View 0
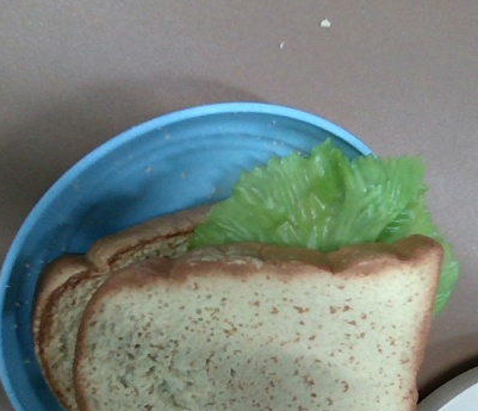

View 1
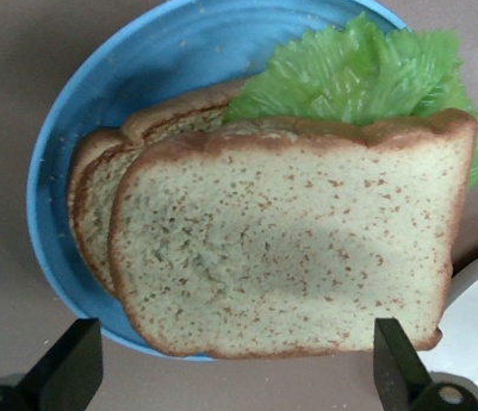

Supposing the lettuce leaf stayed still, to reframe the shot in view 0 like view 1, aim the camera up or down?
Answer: Down
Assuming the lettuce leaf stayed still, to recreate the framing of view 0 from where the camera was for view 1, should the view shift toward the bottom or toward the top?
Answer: Toward the top
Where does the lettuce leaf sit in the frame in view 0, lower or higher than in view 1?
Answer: Lower
